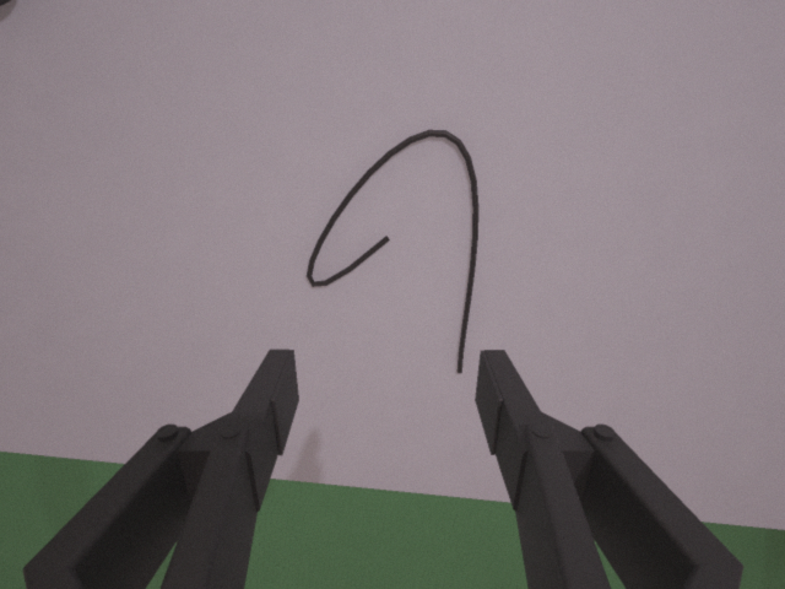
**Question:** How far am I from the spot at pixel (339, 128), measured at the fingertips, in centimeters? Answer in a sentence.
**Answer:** The gap is 27.6 cm.

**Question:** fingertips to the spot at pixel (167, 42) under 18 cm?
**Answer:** no

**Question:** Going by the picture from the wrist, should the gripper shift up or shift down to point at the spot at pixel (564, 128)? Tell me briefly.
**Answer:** Should be up.

